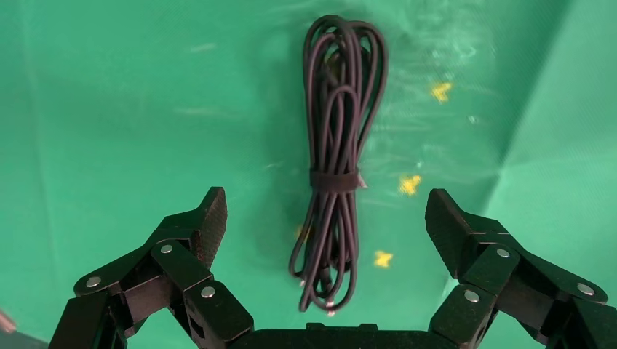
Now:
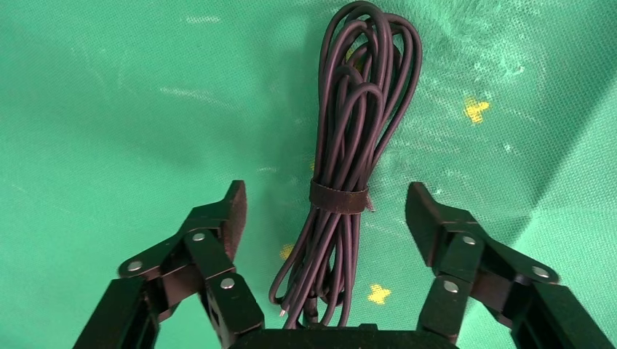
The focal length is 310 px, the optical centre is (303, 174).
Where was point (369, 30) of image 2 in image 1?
[338, 39]
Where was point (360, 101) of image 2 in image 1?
[338, 100]
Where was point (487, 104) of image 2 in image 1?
[449, 84]
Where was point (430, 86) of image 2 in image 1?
[399, 75]
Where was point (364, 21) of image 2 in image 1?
[333, 33]
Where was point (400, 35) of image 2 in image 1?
[366, 38]
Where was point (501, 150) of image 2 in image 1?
[467, 121]
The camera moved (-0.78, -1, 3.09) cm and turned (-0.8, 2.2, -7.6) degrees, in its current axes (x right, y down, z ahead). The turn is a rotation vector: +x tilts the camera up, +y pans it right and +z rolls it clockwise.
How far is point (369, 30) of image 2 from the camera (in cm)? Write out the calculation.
Same point in image 1: (338, 39)
Lens distortion: small
Without the rotation = (338, 39) rotated by (0.8, -2.2, 7.6) degrees = (344, 40)
Shift in x = 344 - 369 = -25 px
Pixels from centre = 344 - 303 = 41 px
Depth = (focal length × move right - pixels from centre × move ahead) / shift = (310 × (-0.78) - 41 × 3.09) / (-25) = (-241.8 - 126.69) / (-25) = -368.49 / (-25) = 14.7 cm
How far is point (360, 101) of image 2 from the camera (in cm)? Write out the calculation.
Same point in image 1: (338, 100)
Lens distortion: small
Without the rotation = (338, 100) rotated by (0.8, -2.2, 7.6) degrees = (336, 100)
Shift in x = 336 - 360 = -24 px
Pixels from centre = 336 - 303 = 33 px
Depth = (focal length × move right - pixels from centre × move ahead) / shift = (310 × (-0.78) - 33 × 3.09) / (-24) = (-241.8 - 101.97) / (-24) = -343.77 / (-24) = 14.3 cm
